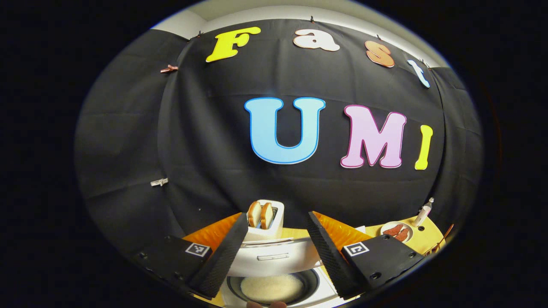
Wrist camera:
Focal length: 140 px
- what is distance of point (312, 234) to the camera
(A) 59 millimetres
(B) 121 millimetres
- (B) 121 millimetres
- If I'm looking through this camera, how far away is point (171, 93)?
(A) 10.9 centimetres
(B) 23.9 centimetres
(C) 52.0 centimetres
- (C) 52.0 centimetres
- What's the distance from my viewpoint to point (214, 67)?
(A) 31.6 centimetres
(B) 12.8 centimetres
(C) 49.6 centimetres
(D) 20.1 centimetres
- (C) 49.6 centimetres
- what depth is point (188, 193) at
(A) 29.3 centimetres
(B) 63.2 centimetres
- (B) 63.2 centimetres
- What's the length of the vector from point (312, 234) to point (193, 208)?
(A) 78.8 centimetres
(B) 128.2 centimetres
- (A) 78.8 centimetres
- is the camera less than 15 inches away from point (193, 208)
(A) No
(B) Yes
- (A) No
